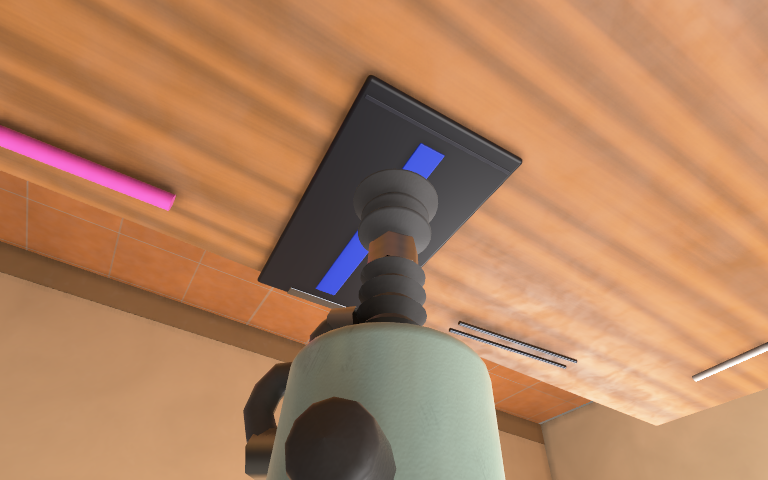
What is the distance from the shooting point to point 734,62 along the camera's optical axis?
0.320 metres

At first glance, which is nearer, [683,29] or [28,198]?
[683,29]

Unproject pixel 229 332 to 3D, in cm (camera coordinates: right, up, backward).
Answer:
(-70.0, -41.9, -190.9)

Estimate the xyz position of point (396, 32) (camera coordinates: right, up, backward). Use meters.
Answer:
(0.009, 0.155, -0.314)

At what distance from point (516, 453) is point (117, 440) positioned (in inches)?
78.64

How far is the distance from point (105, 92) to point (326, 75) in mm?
191

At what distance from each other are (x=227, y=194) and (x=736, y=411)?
2.319m

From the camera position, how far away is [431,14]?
11.98 inches

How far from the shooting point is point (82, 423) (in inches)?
56.58

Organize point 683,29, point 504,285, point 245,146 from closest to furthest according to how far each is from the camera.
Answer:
point 683,29 → point 245,146 → point 504,285

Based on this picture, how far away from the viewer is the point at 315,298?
21.01 inches

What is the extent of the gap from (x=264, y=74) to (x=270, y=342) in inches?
71.39

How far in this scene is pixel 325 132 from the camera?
0.376 meters

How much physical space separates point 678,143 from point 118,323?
191.2 centimetres

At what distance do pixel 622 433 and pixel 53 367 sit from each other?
8.438ft

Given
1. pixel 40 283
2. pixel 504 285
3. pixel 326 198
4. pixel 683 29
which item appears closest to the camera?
pixel 683 29

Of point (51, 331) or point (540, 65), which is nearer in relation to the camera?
point (540, 65)

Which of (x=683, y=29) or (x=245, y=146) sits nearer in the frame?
(x=683, y=29)

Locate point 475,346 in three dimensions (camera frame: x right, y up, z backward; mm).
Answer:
(134, -156, -618)

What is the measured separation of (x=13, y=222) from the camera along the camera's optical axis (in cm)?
155.4

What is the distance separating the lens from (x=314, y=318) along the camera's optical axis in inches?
75.54

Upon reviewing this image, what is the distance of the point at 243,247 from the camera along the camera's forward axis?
1.596 ft

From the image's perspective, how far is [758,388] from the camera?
674 millimetres
